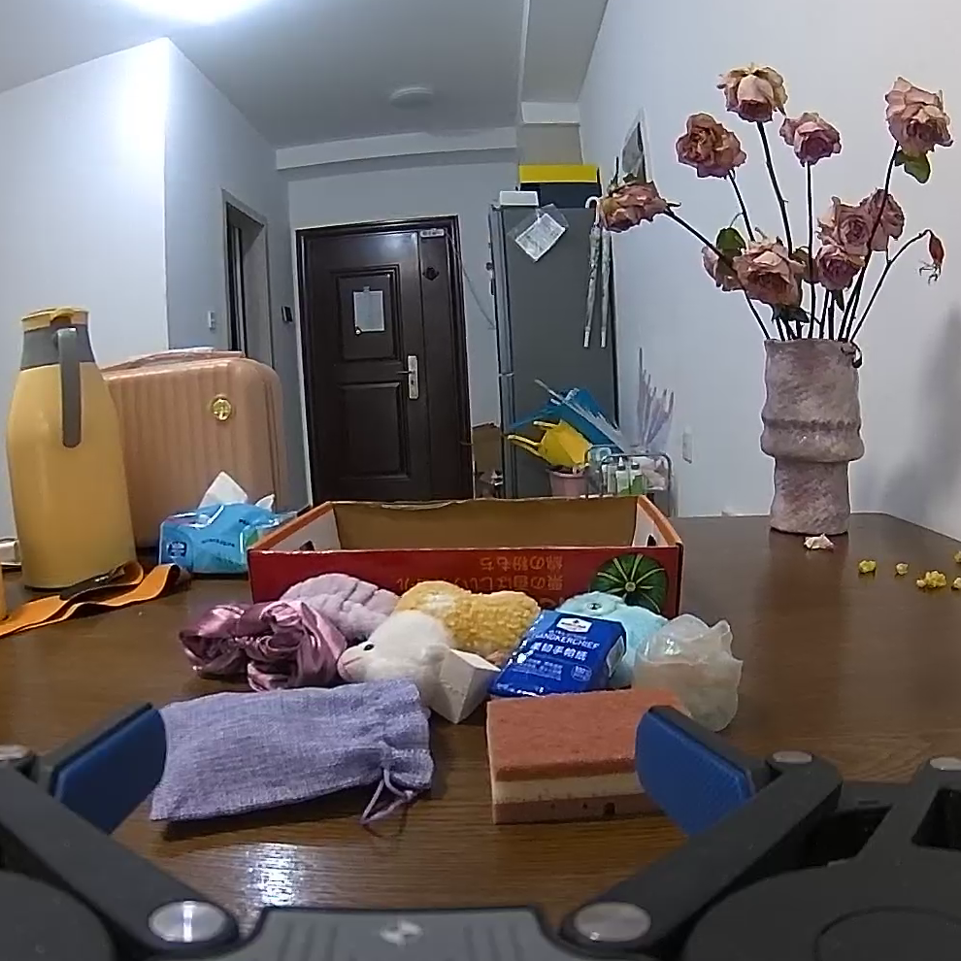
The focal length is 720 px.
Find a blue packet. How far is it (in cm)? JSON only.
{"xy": [566, 652], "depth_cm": 39.4}
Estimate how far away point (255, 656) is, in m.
0.458
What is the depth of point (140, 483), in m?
0.860
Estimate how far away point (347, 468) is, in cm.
520.0
